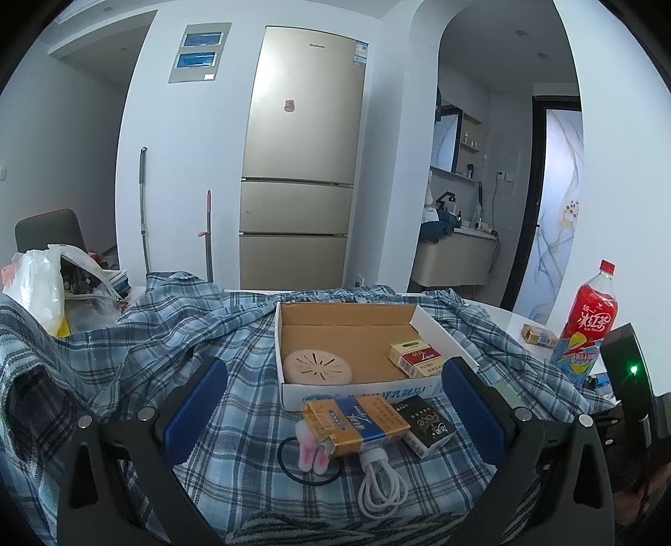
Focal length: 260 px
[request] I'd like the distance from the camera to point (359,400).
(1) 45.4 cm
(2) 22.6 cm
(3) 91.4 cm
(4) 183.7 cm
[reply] (2) 22.6 cm
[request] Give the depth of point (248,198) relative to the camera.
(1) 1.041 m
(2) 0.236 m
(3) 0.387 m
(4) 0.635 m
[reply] (1) 1.041 m
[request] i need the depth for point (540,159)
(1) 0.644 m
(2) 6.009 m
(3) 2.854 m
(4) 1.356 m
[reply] (4) 1.356 m
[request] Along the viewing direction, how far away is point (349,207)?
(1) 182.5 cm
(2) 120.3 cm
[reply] (2) 120.3 cm
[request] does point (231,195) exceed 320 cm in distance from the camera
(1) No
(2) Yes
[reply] (1) No
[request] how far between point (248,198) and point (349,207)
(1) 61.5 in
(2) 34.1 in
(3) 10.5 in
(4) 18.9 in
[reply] (4) 18.9 in
